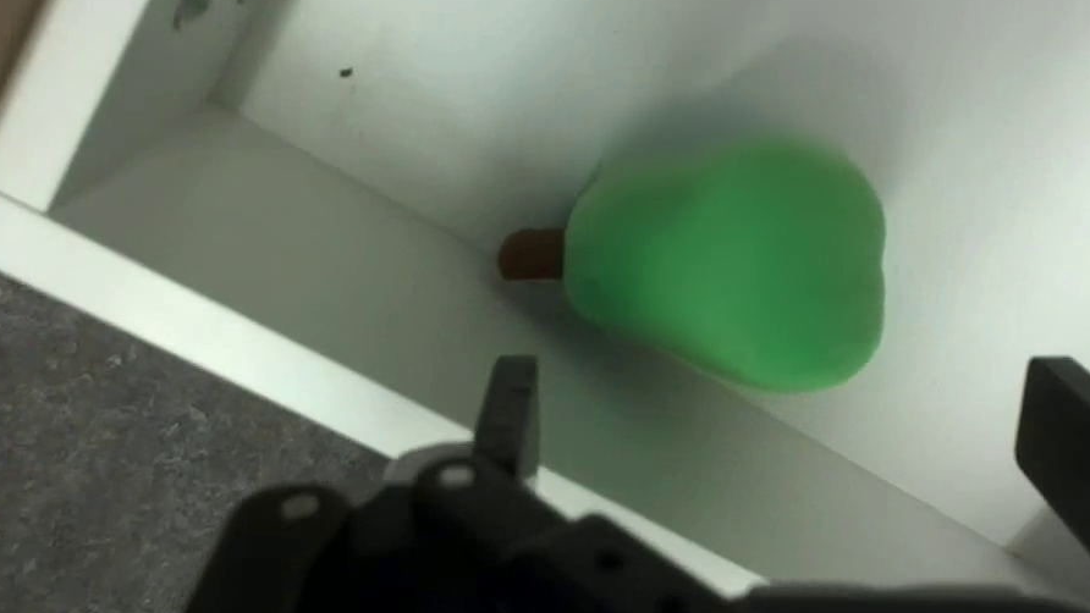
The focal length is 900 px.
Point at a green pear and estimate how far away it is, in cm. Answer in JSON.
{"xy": [728, 264], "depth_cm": 20.3}
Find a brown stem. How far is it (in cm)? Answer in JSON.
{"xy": [532, 254], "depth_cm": 23.9}
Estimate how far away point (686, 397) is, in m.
0.252
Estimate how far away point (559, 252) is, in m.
0.234
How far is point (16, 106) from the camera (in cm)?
14.0
